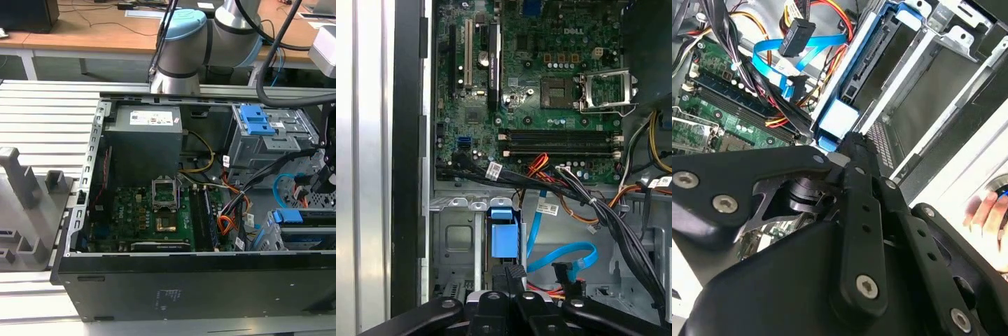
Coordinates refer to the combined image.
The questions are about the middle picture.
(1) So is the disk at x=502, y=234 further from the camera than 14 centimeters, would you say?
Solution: Yes
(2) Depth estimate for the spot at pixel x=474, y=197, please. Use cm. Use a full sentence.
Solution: The z-distance from the camera to the spot at pixel x=474, y=197 is 28.0 centimeters.
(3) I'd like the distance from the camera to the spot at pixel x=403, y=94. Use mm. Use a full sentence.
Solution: The spot at pixel x=403, y=94 appears at a camera distance of 202 millimeters.
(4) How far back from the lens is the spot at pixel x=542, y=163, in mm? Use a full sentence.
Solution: The distance between the lens and the spot at pixel x=542, y=163 is 302 millimeters.
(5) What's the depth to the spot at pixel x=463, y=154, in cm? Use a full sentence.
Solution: The distance between the lens and the spot at pixel x=463, y=154 is 31.3 centimeters.
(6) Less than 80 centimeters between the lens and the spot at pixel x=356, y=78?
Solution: Yes
